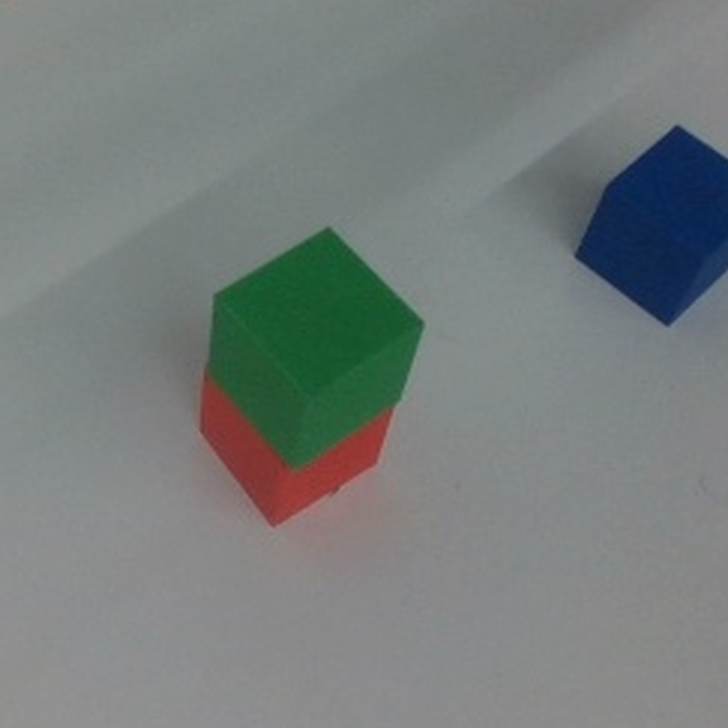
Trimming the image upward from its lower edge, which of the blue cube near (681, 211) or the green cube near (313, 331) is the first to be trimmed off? The green cube.
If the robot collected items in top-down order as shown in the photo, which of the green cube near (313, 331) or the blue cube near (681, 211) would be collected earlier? The blue cube.
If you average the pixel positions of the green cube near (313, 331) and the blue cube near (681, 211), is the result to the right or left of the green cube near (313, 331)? Right.
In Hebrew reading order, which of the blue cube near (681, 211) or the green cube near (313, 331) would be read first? The blue cube.
